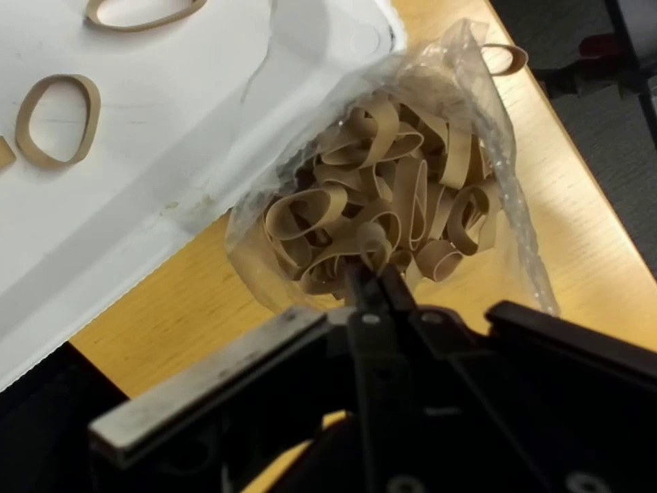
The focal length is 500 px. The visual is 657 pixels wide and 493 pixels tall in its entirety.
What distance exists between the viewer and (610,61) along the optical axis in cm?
43.4

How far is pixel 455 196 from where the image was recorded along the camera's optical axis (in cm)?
27.9

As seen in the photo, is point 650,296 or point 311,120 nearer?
point 311,120

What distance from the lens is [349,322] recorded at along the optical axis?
4.86 inches

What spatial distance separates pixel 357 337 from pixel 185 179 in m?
0.17

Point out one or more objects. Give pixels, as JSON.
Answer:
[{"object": "clear bag", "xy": [508, 163]}]

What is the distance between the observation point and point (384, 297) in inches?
5.73

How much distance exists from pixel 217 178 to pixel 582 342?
192 millimetres

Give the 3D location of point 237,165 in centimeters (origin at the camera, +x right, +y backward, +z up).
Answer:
(-4.8, -25.8, 4.2)

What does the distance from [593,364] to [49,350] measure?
28.3 cm

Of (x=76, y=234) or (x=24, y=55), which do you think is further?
(x=76, y=234)

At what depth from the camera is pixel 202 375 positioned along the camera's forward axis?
101 millimetres

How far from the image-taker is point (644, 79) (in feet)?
1.33

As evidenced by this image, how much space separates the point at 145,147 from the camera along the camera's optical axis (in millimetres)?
253

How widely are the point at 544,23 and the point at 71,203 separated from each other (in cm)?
109.1

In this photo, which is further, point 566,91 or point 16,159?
point 566,91

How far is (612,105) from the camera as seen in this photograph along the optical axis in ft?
3.84

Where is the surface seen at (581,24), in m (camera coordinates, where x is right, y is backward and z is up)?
(0.519, -1.083, 0.459)
